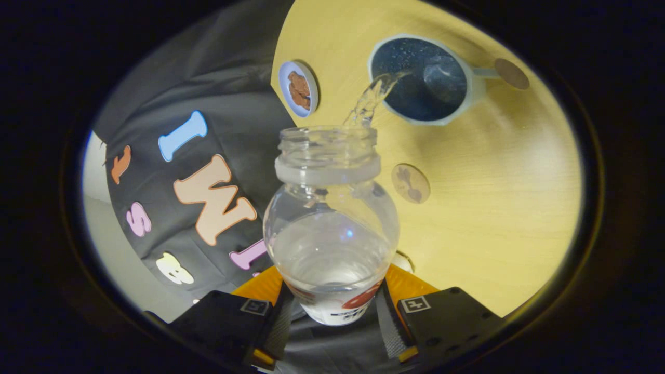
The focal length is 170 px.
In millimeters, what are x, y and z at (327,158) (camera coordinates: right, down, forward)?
(-3, -15, 63)

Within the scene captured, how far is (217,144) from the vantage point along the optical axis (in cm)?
49.8

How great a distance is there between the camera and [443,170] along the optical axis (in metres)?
0.221

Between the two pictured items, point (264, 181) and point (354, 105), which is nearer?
point (354, 105)

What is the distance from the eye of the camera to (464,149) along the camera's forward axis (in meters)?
0.170

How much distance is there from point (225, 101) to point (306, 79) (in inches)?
16.65

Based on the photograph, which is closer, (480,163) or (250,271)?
(480,163)

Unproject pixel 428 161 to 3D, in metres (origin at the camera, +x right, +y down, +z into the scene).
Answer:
(0.146, -0.058, 0.237)

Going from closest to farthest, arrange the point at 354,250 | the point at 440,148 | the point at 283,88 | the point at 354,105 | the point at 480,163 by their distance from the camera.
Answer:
the point at 354,250, the point at 480,163, the point at 440,148, the point at 354,105, the point at 283,88

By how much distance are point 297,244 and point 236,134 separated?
63.9 cm

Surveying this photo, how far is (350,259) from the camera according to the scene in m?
0.069

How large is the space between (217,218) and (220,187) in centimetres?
13.6

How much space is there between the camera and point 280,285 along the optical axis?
0.092 meters

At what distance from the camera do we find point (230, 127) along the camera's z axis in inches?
19.91

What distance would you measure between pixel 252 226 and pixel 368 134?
0.642m

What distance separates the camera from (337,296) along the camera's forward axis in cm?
7.2

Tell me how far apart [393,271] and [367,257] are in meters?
0.058

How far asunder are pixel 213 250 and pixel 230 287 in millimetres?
243

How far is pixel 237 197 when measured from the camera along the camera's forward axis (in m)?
0.556

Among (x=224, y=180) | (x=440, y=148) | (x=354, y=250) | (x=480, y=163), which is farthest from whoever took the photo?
(x=224, y=180)

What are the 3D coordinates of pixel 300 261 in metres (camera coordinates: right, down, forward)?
(-0.016, 0.035, 0.069)

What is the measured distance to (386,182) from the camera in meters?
0.361

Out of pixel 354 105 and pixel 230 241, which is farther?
pixel 230 241
